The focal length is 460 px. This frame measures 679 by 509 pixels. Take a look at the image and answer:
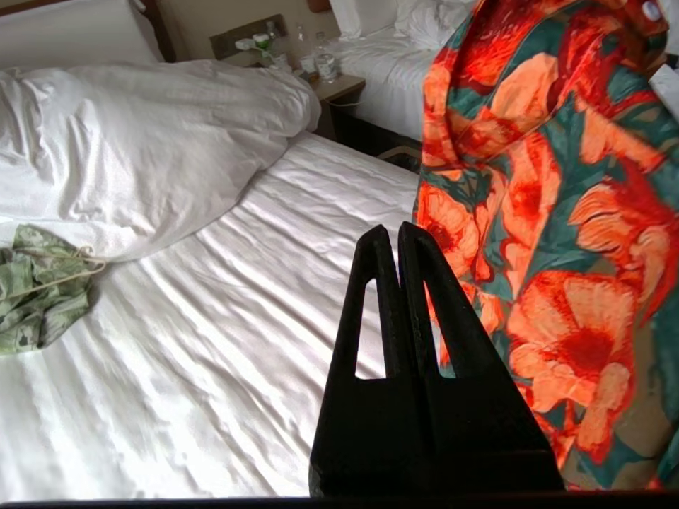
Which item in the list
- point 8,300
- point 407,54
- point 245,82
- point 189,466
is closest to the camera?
point 189,466

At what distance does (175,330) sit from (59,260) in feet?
1.02

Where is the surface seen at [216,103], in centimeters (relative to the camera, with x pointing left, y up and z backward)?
(27.8, 34.0, -103.9)

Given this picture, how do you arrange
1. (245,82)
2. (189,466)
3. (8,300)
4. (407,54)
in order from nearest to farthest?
(189,466), (8,300), (245,82), (407,54)

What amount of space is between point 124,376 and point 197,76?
0.70m

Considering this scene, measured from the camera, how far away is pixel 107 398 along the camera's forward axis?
675mm

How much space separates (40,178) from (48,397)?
423mm

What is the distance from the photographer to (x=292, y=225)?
0.94 metres

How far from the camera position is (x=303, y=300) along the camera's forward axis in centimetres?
75.5

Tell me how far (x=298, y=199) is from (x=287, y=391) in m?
0.50

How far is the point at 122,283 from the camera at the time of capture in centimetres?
89.6

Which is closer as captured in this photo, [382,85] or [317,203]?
[317,203]

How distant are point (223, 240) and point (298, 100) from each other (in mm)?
477

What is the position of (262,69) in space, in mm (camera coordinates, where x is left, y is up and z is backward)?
(209, 501, -1250)

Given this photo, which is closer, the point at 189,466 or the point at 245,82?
the point at 189,466

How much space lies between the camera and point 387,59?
171.2 centimetres

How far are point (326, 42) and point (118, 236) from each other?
147.5cm

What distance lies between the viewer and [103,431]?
0.63m

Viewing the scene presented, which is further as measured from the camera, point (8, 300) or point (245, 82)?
point (245, 82)

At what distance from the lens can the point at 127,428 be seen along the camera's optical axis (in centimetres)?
62.7

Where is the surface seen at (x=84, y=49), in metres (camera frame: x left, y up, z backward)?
(0.759, 0.612, -1.380)

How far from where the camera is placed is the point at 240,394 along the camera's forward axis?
632mm

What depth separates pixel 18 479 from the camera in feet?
1.95
